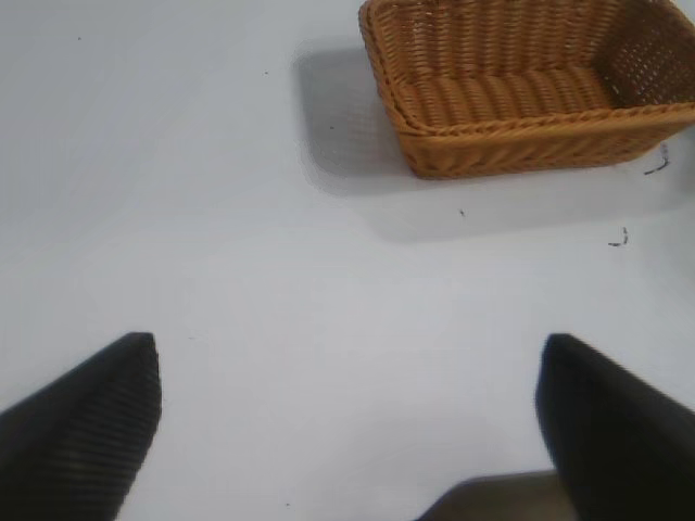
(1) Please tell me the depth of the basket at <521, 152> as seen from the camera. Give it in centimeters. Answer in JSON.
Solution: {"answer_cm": 40.6}
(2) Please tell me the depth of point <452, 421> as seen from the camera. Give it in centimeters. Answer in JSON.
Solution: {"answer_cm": 33.0}
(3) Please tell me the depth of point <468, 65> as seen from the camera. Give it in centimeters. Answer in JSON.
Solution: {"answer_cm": 50.2}
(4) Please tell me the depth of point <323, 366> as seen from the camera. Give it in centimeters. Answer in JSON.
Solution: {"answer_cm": 34.9}
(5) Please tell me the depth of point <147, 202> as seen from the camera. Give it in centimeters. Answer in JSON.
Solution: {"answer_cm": 42.2}
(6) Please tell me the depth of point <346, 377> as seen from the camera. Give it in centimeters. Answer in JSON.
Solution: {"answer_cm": 34.5}
